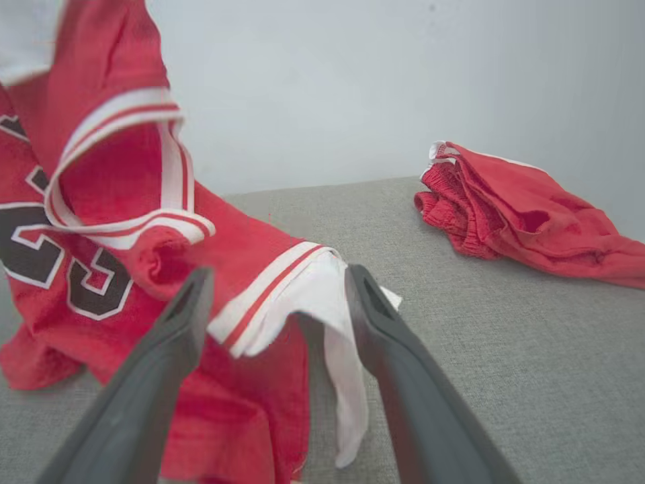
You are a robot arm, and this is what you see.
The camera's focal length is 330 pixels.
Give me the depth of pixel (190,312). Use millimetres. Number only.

84

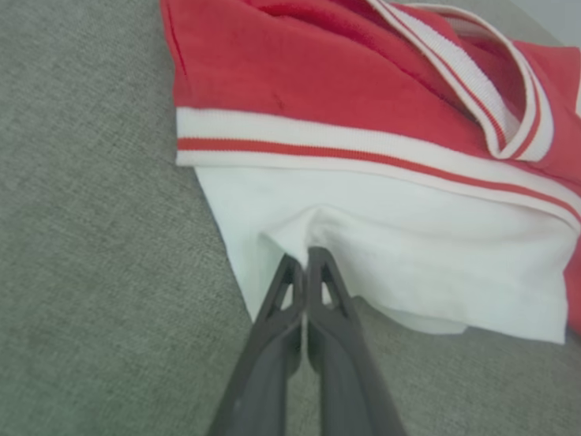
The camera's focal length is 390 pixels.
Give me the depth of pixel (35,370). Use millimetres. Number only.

93

